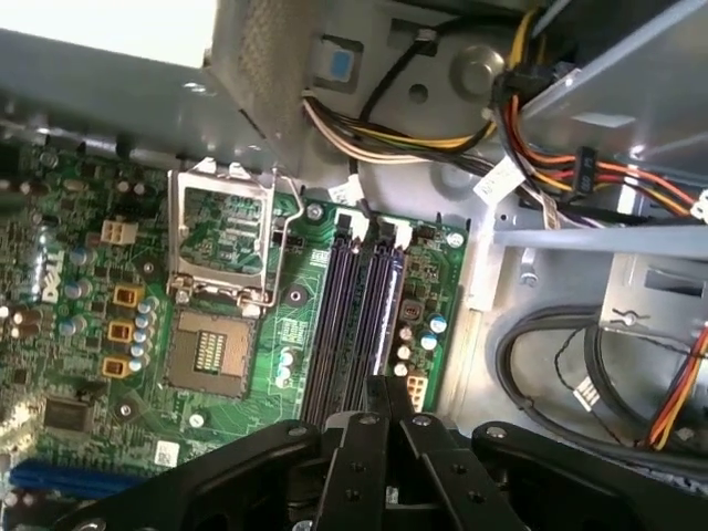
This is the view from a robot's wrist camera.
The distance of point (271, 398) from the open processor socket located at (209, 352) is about 4.0 centimeters.
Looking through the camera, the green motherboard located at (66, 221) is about 21.6 centimeters away.
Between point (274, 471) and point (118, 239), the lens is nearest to point (274, 471).
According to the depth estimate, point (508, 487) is 10.5 centimeters from the camera.
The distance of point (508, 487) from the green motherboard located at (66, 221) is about 22.6 centimeters.
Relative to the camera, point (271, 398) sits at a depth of 22.7 centimeters.
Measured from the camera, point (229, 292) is 21.6 centimeters away.
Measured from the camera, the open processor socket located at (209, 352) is 22.3 centimeters away.
